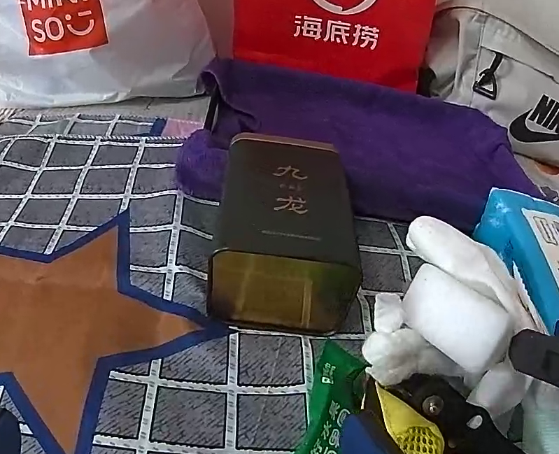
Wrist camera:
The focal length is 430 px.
Depth reading at the point at [391, 330]?
=> approx. 18.4 centimeters
Depth reading at the point at [171, 53]?
=> approx. 41.1 centimeters
Depth reading at the point at [237, 220]?
=> approx. 22.7 centimeters
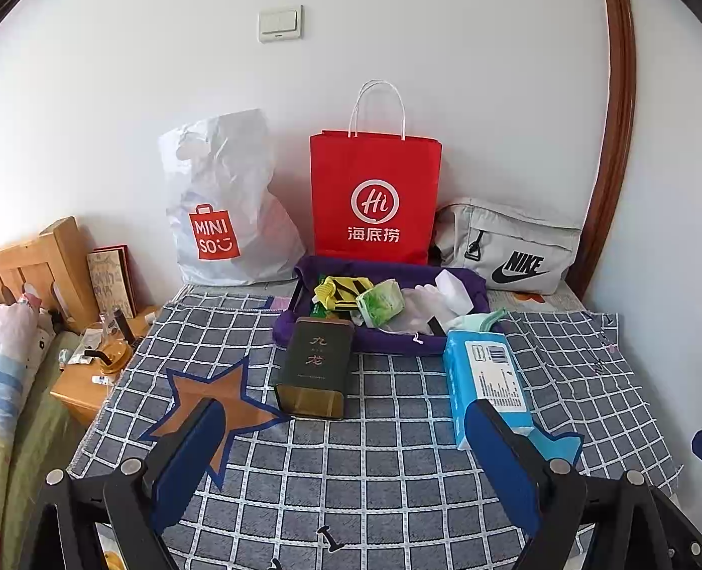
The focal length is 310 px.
Depth reading at the point at [558, 130]?
=> approx. 55.1 centimeters
Depth reading at the point at [476, 311]?
=> approx. 51.7 centimeters
Depth reading at the point at [99, 391]?
=> approx. 51.3 centimeters
